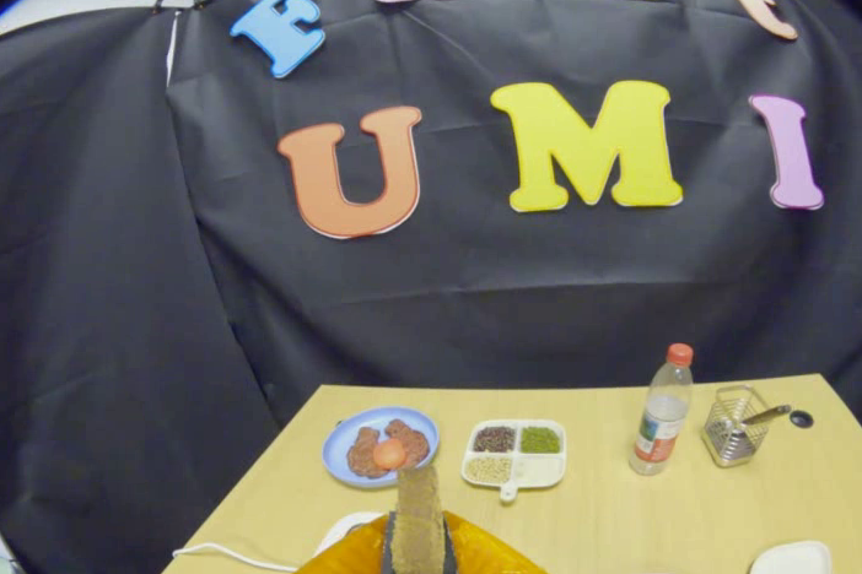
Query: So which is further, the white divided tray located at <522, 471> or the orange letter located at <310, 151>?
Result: the orange letter
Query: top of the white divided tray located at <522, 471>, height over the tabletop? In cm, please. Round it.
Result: about 2 cm
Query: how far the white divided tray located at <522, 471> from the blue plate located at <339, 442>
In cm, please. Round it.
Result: about 33 cm
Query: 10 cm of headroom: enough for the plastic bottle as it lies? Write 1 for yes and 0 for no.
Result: 0
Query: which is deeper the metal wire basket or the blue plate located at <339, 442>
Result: the blue plate
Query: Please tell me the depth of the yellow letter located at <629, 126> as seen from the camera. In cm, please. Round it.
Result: about 60 cm
